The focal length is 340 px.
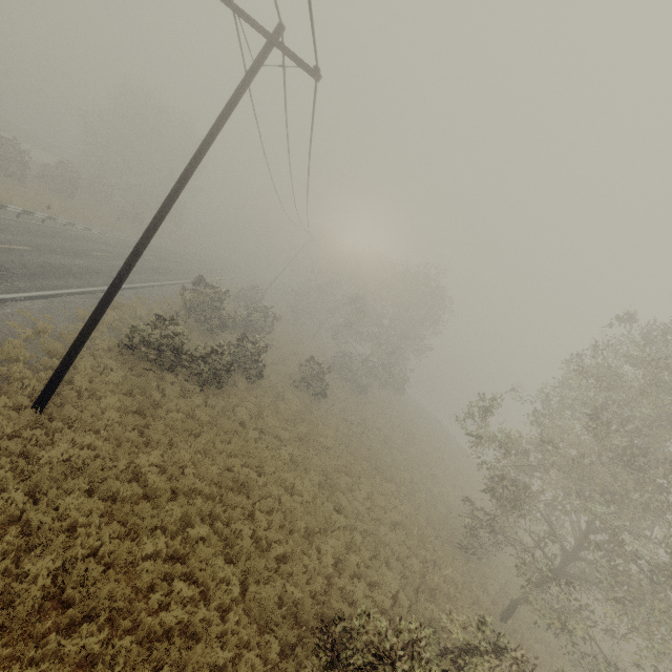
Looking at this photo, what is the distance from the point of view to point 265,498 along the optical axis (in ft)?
40.9

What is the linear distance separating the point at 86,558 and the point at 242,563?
3.62m

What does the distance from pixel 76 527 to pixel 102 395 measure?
5.27 metres

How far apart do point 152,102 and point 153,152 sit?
5.95 meters

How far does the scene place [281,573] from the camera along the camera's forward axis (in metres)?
9.87

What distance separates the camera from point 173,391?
14758 mm

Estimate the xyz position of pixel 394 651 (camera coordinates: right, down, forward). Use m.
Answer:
(1.26, 6.84, 7.28)

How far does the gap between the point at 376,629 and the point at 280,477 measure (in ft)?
25.1

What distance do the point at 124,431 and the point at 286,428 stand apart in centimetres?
808

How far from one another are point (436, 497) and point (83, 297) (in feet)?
77.5

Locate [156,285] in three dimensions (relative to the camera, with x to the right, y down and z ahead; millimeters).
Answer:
(-13920, -3960, 26125)

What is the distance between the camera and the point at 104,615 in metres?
6.39

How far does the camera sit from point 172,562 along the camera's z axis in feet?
27.7

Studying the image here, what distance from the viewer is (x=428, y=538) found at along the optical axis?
53.6 feet

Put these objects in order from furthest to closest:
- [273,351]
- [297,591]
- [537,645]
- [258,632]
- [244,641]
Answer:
1. [273,351]
2. [537,645]
3. [297,591]
4. [258,632]
5. [244,641]

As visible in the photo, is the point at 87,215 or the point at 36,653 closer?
the point at 36,653

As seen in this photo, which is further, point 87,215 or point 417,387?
point 417,387

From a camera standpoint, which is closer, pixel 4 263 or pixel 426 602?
pixel 426 602

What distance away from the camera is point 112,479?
9.18 metres

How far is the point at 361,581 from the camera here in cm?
1125

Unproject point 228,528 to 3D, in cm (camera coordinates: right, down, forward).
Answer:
(-320, 573, 1000)

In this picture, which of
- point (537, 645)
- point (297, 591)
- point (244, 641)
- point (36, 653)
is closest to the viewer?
point (36, 653)

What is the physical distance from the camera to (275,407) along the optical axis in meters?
19.1
